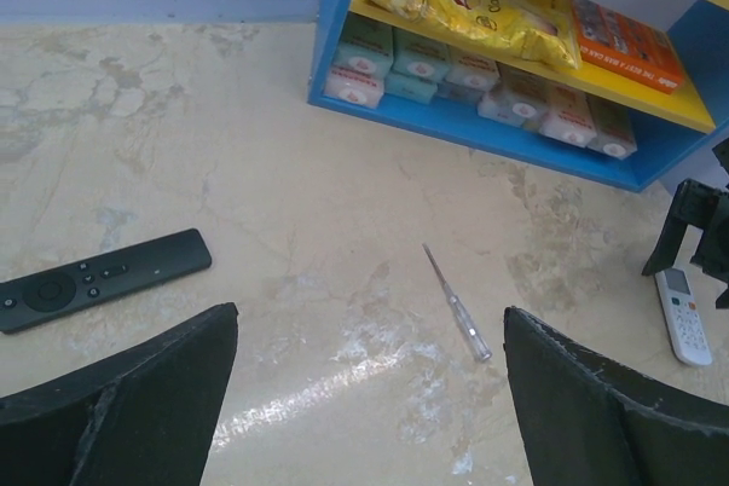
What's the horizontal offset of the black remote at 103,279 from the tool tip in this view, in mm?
left: 216

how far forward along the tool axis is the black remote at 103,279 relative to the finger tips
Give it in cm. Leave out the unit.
14

